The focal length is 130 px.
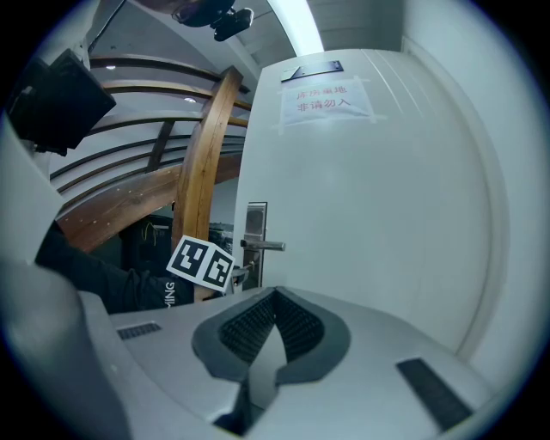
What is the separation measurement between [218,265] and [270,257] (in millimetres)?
194

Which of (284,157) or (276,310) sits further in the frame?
(284,157)

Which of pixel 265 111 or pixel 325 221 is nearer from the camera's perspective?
pixel 325 221

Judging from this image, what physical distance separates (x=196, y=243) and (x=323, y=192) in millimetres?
305

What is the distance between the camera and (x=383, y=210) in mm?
256

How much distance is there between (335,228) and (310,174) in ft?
0.515

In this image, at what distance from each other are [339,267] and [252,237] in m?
0.258

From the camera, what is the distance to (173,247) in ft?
1.857

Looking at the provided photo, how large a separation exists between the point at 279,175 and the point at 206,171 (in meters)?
0.457

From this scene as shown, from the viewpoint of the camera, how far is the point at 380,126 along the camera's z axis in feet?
0.847

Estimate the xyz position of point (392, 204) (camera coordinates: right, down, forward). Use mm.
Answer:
(276, -40, 247)

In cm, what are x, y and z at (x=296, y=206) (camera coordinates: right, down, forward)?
(5.5, -3.9, 35.0)

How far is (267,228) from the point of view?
38.3 cm

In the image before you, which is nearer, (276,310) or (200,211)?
(276,310)

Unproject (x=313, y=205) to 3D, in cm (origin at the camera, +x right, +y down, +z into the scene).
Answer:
(9.7, -3.9, 33.0)

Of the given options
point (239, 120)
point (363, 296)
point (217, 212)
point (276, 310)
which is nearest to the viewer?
point (276, 310)

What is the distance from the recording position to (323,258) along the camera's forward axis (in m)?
0.309

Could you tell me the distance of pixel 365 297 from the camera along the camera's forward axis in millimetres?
253

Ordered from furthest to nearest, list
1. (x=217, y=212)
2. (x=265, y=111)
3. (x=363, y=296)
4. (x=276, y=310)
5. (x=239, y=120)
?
(x=217, y=212) > (x=239, y=120) > (x=265, y=111) > (x=363, y=296) > (x=276, y=310)

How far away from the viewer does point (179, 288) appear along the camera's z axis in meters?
0.157

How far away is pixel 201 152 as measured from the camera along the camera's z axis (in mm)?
570

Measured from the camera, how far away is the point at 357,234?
0.279 m

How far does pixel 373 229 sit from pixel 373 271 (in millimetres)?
102
